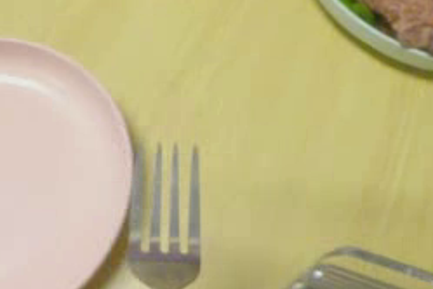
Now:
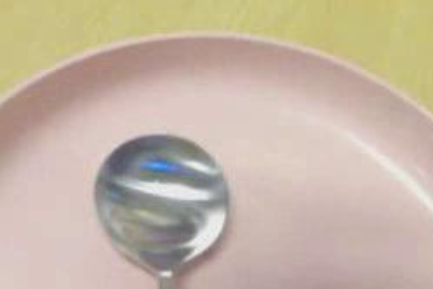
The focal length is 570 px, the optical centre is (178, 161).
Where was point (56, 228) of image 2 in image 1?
out of view
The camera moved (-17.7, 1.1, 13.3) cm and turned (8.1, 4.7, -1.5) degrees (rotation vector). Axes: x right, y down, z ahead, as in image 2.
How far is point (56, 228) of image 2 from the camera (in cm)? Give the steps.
Same point in image 1: out of view, so can't triangulate
Depth by eye ≈ 19.2 cm
